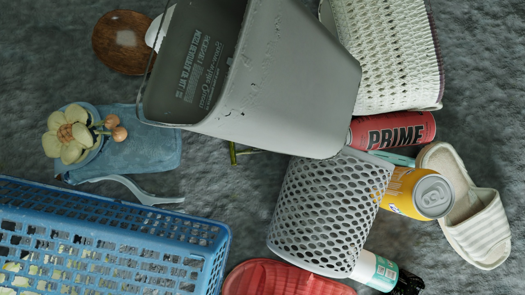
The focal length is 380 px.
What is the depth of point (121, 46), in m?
0.597
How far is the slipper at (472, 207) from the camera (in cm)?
67.3
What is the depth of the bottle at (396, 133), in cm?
65.2
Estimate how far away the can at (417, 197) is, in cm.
61.6
